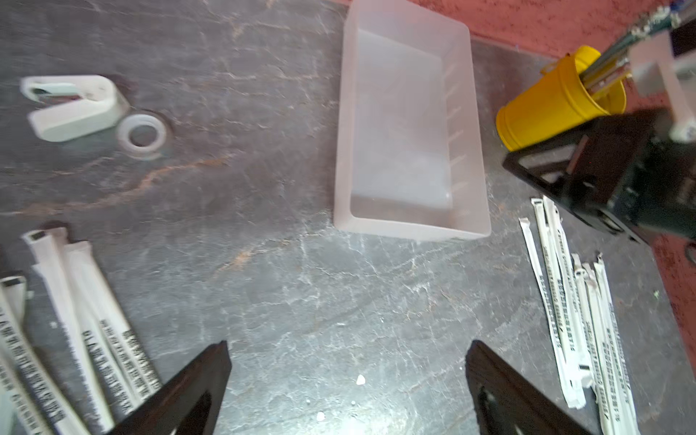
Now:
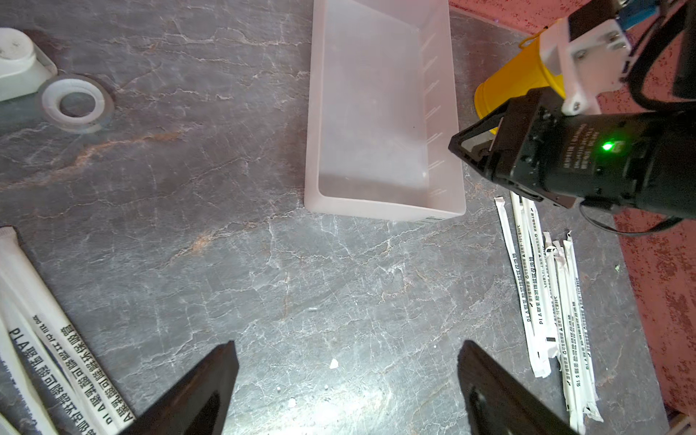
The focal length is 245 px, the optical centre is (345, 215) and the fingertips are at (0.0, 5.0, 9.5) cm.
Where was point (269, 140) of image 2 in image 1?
[302, 164]
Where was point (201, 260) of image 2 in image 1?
[240, 274]
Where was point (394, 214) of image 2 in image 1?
[419, 234]
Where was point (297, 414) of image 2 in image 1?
[325, 429]
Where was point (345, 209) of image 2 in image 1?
[372, 229]
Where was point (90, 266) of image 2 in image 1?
[147, 277]
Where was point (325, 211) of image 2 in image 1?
[353, 230]
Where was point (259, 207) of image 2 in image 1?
[292, 225]
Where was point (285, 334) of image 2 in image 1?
[314, 347]
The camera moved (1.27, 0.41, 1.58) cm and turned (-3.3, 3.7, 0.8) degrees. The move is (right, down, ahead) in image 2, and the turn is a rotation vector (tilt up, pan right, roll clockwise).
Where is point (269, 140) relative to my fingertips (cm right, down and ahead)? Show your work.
Same point in image 1: (302, 164)
Lens distortion: small
With the camera's turn undone = (302, 164) rotated by (3.3, -3.7, -0.8) degrees = (284, 149)
Shift in x = 284 - 269 = 15 px
Pixels from centre = 284 - 345 = -61 px
Depth = (focal length × move right - pixels from centre × move ahead) / shift = (245 × 1.27 - (-61) × 1.58) / 15 = (311.15 - (-96.38)) / 15 = 407.53 / 15 = 27.2 cm
Right of the camera ≈ -8.4 cm
Down from the camera ≈ -7.8 cm
From the fingertips = (right, down, depth) - fingertips = (-8.4, -7.8, 27.2) - (0.0, 5.0, 9.5) = (-8.4, -12.8, 17.7) cm
Between the fingers? no
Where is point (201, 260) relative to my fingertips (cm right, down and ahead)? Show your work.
Same point in image 1: (240, 274)
Lens distortion: small
With the camera's turn undone = (240, 274) rotated by (3.3, -3.7, -0.8) degrees = (223, 262)
Shift in x = 223 - 201 = 22 px
Pixels from centre = 223 - 345 = -122 px
Depth = (focal length × move right - pixels from centre × move ahead) / shift = (245 × 1.27 - (-122) × 1.58) / 22 = (311.15 - (-192.76)) / 22 = 503.91 / 22 = 22.9 cm
Right of the camera ≈ -13.5 cm
Down from the camera ≈ 4.0 cm
From the fingertips = (right, down, depth) - fingertips = (-13.5, 4.0, 22.9) - (0.0, 5.0, 9.5) = (-13.5, -1.0, 13.4) cm
Between the fingers? no
